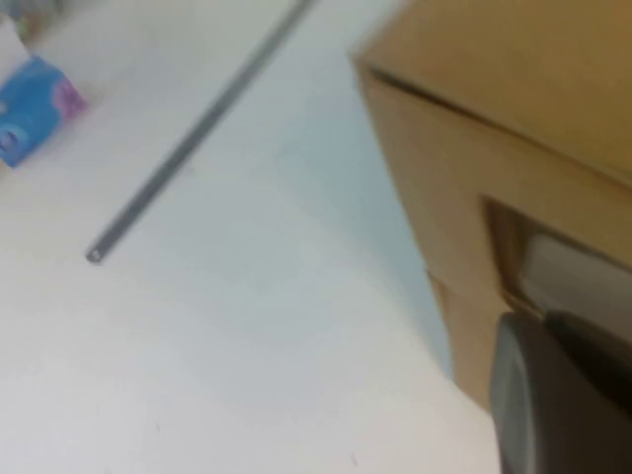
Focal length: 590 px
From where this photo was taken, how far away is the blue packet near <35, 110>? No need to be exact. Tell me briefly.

Around 29 in.

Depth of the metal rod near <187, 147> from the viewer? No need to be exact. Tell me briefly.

About 27 in from the camera.

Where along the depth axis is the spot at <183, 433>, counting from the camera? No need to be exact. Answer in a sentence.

It's roughly 19 in from the lens.

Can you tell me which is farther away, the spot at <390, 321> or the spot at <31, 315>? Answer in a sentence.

I'd go with the spot at <31, 315>.

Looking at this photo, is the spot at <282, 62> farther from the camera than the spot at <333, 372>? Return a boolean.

true

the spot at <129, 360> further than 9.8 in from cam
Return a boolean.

true

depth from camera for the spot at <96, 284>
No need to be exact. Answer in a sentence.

I'd say 24 in.

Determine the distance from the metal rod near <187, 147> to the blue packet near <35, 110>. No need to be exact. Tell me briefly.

8 in

